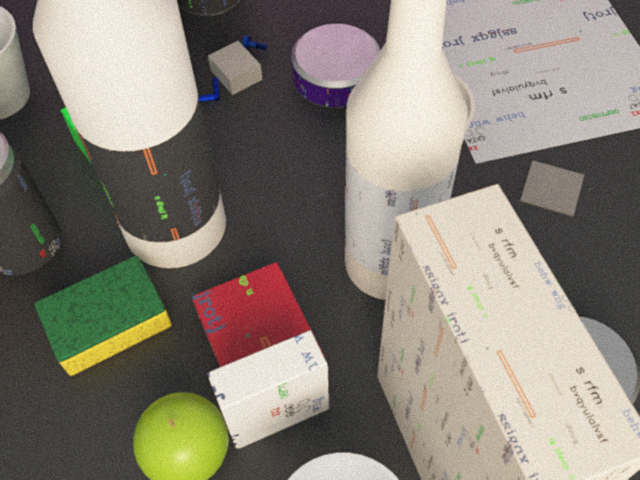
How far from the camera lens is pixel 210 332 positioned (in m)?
0.570

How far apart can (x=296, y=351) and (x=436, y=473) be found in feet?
0.389

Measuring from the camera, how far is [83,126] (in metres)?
0.496

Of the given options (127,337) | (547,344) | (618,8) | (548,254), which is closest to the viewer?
(547,344)

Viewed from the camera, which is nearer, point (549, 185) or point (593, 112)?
point (549, 185)

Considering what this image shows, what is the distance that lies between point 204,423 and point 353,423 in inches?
4.57

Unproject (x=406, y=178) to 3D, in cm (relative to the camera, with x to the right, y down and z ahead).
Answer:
(5.4, -3.9, 47.6)

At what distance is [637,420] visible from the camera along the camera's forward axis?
1.091ft

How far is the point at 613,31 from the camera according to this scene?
30.46 inches

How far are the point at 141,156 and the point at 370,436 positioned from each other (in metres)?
0.259

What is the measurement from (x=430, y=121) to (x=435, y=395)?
0.159m

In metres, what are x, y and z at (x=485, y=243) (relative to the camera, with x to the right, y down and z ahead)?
(0.084, 0.002, 0.383)

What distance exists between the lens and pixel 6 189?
1.814 ft

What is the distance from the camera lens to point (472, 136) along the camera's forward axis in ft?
2.309

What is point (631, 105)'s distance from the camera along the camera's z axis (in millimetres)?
720

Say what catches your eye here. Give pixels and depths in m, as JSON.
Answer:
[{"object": "can", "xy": [331, 63], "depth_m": 0.710}, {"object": "tile", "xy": [552, 188], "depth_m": 0.667}]

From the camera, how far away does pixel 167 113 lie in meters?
0.492

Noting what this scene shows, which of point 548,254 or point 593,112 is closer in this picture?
point 548,254
